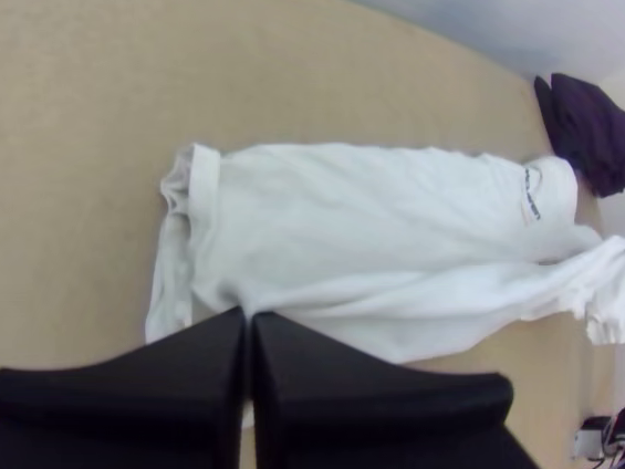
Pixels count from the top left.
the table near (19, 79) distance from viewpoint (metres):
0.191
the spot at pixel (540, 122) vs the spot at pixel (365, 214) farther:
spot at pixel (540, 122)
distance from camera to the spot at pixel (93, 316) (metres):
0.195
camera-to-spot at pixel (343, 205) distance (metres):
0.257
